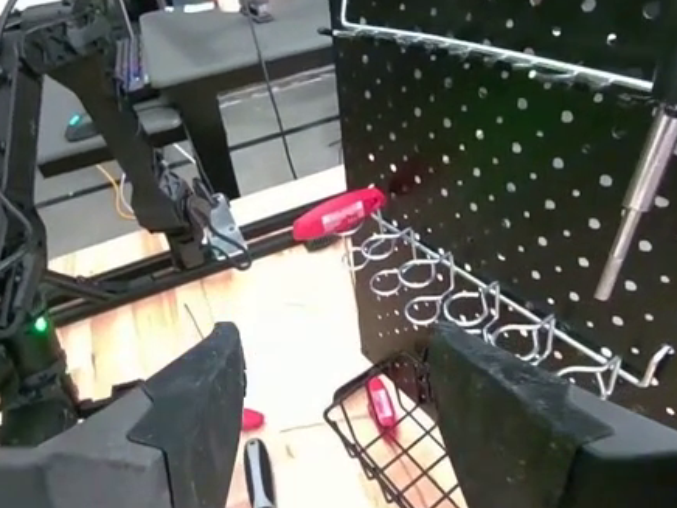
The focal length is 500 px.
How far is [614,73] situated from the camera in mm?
228

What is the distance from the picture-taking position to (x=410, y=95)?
0.335 metres

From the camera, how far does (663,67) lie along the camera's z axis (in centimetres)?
19.0

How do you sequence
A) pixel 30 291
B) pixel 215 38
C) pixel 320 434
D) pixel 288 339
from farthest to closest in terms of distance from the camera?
pixel 215 38
pixel 288 339
pixel 320 434
pixel 30 291

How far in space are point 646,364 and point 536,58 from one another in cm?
17.0

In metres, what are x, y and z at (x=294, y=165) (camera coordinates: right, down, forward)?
(-0.232, -0.452, 2.560)

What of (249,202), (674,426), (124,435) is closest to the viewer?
(124,435)

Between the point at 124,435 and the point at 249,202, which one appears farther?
the point at 249,202

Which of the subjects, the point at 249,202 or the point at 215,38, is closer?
the point at 249,202

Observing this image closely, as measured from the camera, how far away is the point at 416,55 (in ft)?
1.036

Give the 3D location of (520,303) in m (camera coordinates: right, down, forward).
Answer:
(0.117, 0.032, 0.337)

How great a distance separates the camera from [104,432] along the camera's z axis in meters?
0.058

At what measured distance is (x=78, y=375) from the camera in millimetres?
637

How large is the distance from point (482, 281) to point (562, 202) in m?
0.095

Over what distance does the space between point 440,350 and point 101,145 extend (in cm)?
101.4

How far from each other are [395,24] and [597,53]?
128mm

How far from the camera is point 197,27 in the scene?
1.162 meters

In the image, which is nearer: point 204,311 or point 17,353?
point 17,353

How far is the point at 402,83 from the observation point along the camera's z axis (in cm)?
33.6

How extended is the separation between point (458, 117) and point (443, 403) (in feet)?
0.810

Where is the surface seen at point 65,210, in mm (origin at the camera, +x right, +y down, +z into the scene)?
(-1454, -232, 2541)

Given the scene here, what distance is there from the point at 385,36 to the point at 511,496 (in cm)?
26.9

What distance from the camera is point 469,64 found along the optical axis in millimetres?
287
